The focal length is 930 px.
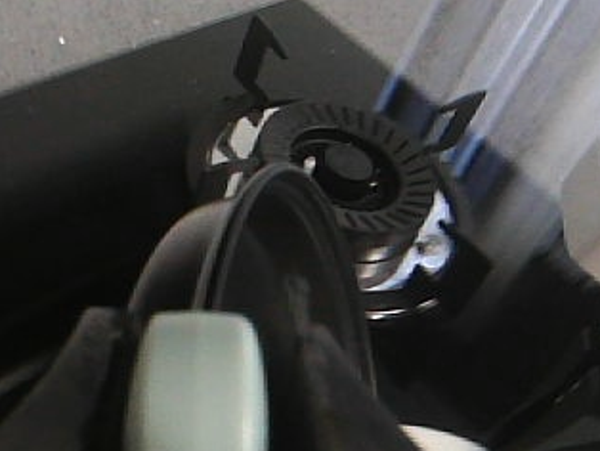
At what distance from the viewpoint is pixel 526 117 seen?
2.387ft

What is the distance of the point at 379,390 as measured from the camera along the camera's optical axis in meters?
0.50

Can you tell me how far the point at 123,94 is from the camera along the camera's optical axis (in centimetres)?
59.5

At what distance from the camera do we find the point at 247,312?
204 millimetres

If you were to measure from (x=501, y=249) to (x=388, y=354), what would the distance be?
0.13 metres

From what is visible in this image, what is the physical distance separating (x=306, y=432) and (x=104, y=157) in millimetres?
471

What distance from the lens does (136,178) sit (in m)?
0.55

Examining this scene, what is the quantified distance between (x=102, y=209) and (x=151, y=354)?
0.43m

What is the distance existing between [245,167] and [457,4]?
35.7 centimetres

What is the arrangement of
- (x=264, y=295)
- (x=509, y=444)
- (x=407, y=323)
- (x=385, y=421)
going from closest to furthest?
(x=385, y=421) → (x=264, y=295) → (x=509, y=444) → (x=407, y=323)

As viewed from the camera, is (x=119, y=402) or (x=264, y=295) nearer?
(x=119, y=402)

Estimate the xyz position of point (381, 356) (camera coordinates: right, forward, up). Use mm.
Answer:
(43, 512, -69)

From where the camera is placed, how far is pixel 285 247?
21.8 cm

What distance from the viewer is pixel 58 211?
50.9 cm

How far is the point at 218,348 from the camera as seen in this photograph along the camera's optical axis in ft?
0.34

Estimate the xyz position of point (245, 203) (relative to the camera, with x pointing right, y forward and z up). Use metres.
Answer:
(-0.010, 0.177, 0.004)

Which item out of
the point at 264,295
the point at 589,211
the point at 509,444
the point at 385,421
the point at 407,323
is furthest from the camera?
the point at 407,323

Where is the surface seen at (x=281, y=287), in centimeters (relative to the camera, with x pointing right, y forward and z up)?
(-0.4, 21.7, -1.4)

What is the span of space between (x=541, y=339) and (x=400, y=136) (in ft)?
0.48

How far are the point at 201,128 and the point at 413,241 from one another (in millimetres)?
149

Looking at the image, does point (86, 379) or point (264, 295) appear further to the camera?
point (264, 295)

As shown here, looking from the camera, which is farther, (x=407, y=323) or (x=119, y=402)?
(x=407, y=323)

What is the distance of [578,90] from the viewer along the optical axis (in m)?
0.78
